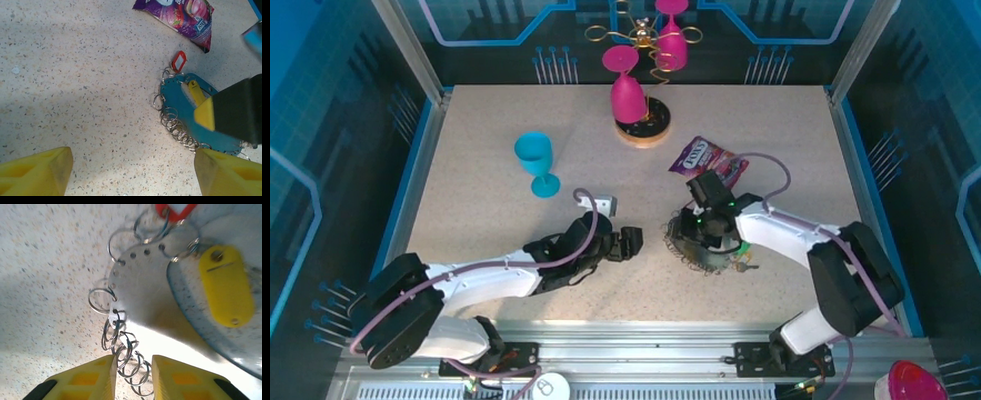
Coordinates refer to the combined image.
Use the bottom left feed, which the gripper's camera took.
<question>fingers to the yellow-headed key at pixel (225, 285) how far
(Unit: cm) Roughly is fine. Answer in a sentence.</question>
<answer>Distance from the claw tips to the yellow-headed key at pixel (225, 285) is estimated at 7 centimeters.</answer>
